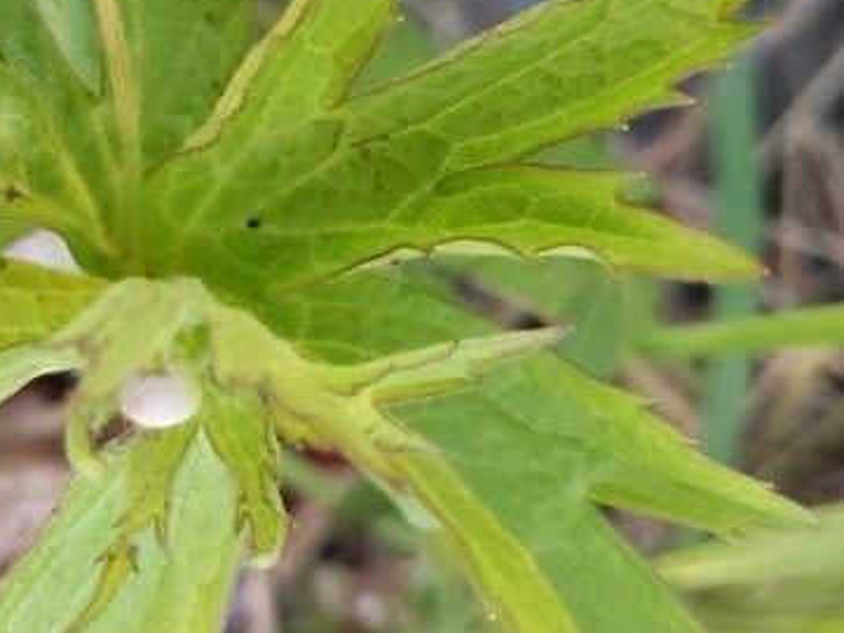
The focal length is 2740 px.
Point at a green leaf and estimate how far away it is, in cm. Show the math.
Pixel: (409, 219)
Edges: (155, 214), (756, 266)
Apparent size = √((756 - 155)² + (266 - 214)²) = 603 px
Physical size ≈ 4.5 cm
Distance = focal length · physical size / apparent size = 2740 · 4.5 / 603 = 20.4 cm
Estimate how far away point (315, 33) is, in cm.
20.1
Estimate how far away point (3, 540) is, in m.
0.305
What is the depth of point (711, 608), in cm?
26.1
